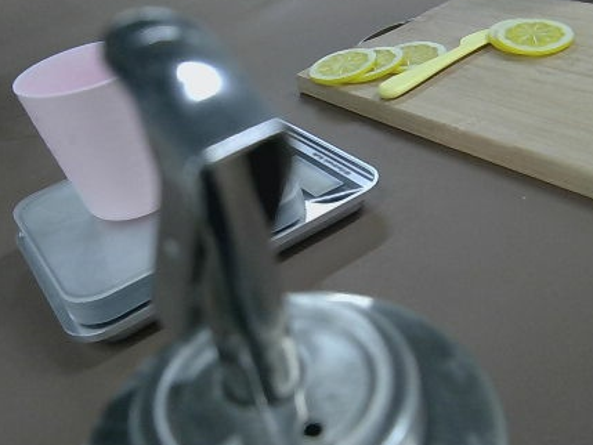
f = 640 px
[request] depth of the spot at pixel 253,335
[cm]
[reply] 13 centimetres
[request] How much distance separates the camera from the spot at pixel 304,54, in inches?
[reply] 25 inches
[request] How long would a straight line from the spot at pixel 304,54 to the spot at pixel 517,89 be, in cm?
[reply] 25 centimetres
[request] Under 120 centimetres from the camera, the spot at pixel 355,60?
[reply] yep
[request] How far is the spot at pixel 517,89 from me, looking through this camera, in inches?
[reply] 18 inches
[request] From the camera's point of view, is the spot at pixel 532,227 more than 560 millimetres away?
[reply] nope
